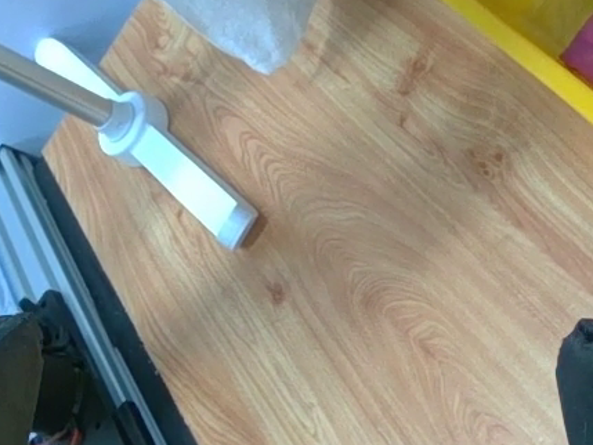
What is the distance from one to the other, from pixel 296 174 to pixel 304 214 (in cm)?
3.3

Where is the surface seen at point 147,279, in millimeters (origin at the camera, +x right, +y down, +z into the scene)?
(-117, 45, 701)

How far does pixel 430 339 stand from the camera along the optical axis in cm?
51.2

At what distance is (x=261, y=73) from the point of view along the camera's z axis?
625 mm

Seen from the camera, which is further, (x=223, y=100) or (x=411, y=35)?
(x=223, y=100)

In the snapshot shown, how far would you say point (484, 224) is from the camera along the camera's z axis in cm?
50.8

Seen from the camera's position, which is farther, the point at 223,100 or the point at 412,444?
the point at 223,100

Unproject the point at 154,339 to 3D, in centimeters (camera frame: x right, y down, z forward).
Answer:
(-10.8, 8.9, 67.7)

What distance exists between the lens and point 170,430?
0.637 m

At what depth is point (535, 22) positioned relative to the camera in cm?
51.8

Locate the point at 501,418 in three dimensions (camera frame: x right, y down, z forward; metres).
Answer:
(0.108, 0.103, 0.469)

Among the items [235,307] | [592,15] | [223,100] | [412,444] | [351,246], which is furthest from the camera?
[223,100]

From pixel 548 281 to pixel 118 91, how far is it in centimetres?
44.6

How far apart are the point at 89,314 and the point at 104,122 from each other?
159mm

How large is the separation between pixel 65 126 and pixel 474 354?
0.503 m

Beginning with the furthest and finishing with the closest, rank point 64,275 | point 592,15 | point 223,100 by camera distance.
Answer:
point 64,275, point 223,100, point 592,15

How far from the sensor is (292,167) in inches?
24.63

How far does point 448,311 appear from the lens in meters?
0.508

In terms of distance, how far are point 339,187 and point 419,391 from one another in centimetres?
15.2

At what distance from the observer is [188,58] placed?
0.743 metres

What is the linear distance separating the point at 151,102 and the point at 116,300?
16.4 centimetres

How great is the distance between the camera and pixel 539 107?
1.656 feet

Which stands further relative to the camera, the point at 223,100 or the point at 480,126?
the point at 223,100
